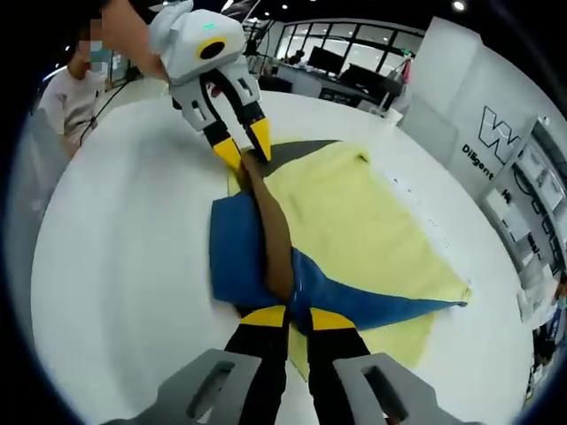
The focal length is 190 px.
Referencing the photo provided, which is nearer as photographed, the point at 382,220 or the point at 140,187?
the point at 140,187

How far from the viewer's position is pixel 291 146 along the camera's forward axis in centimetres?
23.0

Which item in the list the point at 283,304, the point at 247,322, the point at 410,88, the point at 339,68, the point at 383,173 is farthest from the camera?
the point at 339,68

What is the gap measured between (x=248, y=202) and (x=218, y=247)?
4.7cm

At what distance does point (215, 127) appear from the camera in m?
0.161

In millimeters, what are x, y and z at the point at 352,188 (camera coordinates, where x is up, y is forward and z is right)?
(42, 227, 73)

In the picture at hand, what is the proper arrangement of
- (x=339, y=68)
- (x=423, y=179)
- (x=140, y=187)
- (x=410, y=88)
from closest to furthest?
(x=140, y=187)
(x=423, y=179)
(x=410, y=88)
(x=339, y=68)

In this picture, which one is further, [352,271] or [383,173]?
[383,173]

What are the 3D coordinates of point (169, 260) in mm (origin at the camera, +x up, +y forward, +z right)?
(-30, 117, -94)

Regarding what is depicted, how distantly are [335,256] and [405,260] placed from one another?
84 mm

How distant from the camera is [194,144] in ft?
0.705

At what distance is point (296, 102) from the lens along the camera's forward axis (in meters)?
0.470

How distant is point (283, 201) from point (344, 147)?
0.138 meters

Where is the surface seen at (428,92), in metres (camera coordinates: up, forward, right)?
(1.554, 1.408, 1.617)

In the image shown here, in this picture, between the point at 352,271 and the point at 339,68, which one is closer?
the point at 352,271

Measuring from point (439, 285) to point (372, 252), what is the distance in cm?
8.5

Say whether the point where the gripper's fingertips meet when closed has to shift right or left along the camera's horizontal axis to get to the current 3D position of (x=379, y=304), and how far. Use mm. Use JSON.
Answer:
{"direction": "right", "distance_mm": 52}

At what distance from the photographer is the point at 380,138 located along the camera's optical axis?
1.529 feet

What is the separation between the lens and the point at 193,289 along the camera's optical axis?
0.361 feet

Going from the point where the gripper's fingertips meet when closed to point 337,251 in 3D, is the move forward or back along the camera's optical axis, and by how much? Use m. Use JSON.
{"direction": "forward", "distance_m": 0.033}

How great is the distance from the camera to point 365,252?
0.550 feet

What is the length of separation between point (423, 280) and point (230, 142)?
24.0cm

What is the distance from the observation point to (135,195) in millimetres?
140

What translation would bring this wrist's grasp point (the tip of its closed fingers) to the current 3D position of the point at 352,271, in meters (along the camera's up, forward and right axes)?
(0.013, 0.023, 0.038)

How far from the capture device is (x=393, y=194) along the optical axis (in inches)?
10.39

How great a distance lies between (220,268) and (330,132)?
1.150 ft

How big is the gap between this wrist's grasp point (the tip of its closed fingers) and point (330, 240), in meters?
0.059
